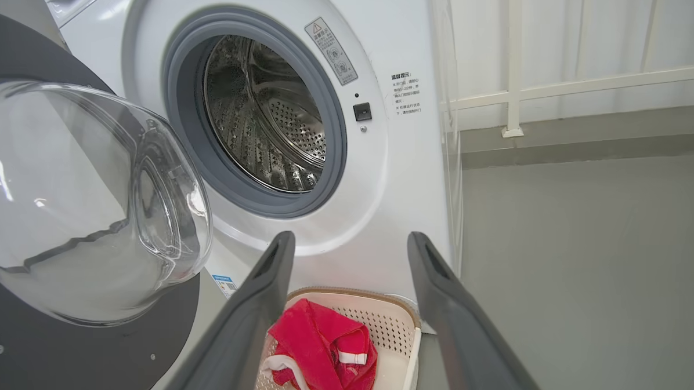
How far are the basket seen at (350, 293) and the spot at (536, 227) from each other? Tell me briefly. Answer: Looks like 561 millimeters.
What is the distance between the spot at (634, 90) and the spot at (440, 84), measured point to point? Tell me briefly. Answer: My estimate is 1165 millimeters.
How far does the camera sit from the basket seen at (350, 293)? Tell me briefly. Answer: Its depth is about 544 millimeters.
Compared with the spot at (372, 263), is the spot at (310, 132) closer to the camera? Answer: no
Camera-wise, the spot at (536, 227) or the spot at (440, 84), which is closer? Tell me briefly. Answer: The spot at (440, 84) sits closer.
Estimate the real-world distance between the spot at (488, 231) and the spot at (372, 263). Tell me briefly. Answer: Close to 458 millimeters.
